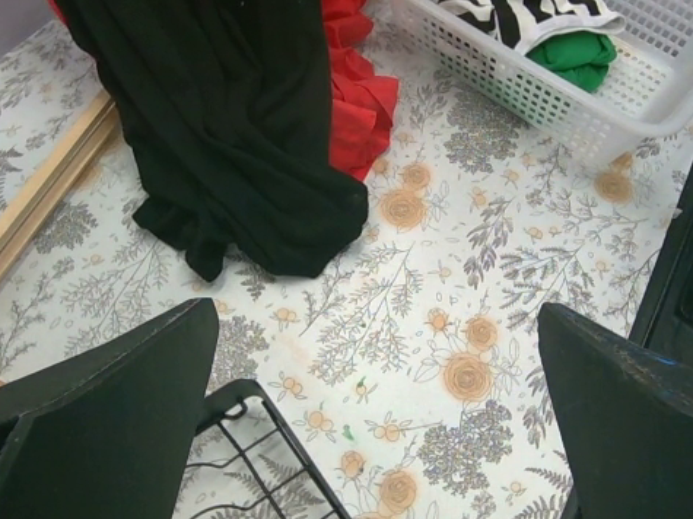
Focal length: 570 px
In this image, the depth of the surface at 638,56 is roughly 649 mm.
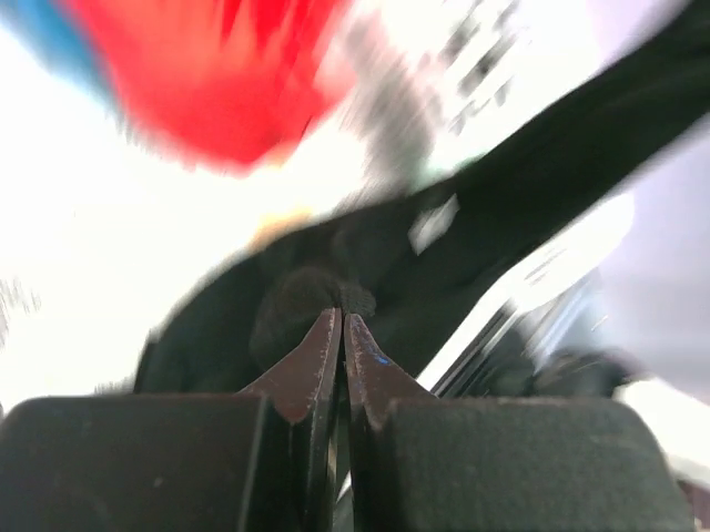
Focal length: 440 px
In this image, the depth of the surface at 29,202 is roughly 274 mm.
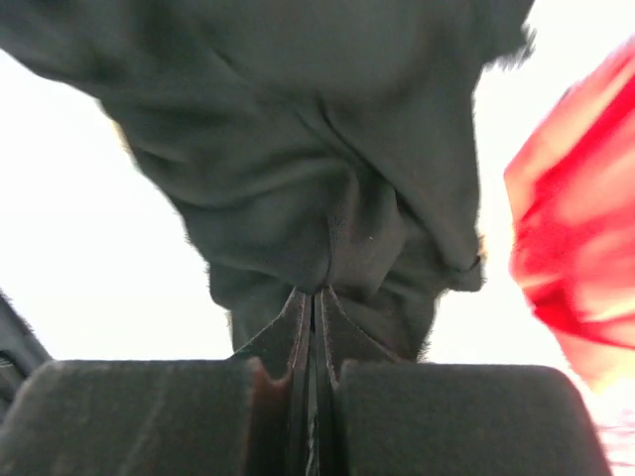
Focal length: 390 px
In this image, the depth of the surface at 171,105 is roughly 160 mm.
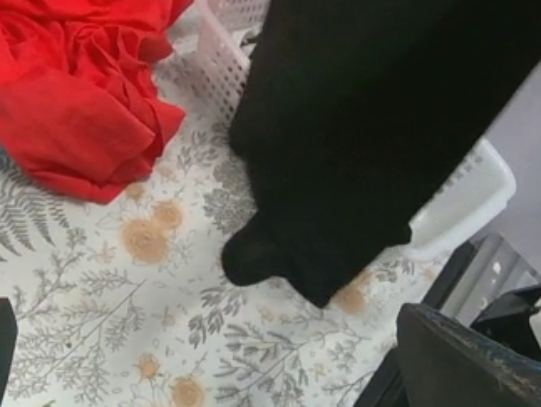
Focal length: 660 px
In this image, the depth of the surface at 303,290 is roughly 387 mm.
